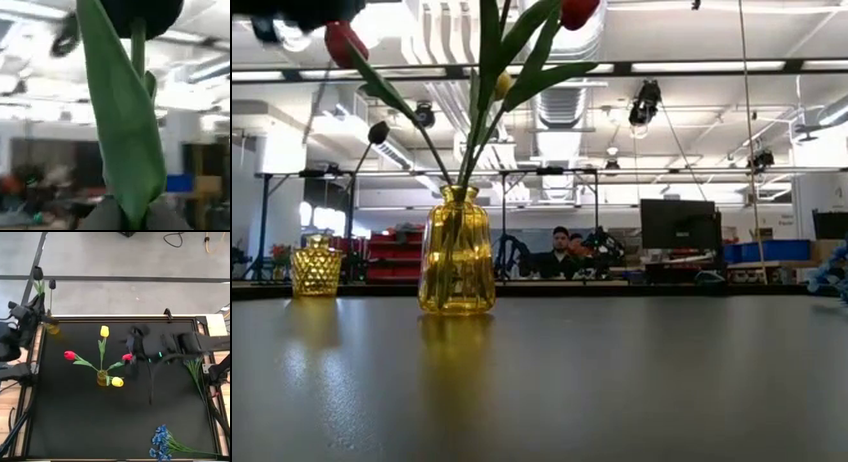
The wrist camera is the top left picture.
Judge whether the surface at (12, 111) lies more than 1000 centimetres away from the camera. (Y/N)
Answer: N.
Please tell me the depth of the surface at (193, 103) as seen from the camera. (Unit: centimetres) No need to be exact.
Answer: About 537 centimetres.
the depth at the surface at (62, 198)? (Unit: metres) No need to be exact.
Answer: About 3.26 metres.
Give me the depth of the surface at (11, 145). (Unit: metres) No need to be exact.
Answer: About 4.87 metres.
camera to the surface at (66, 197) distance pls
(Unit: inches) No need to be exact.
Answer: About 128 inches.
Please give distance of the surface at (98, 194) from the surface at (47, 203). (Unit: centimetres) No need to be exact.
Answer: About 46 centimetres.
